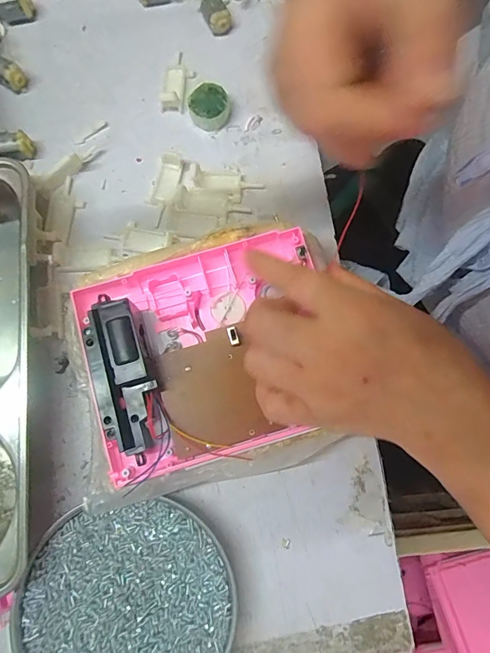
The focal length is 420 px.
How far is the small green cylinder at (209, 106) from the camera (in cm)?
34.3
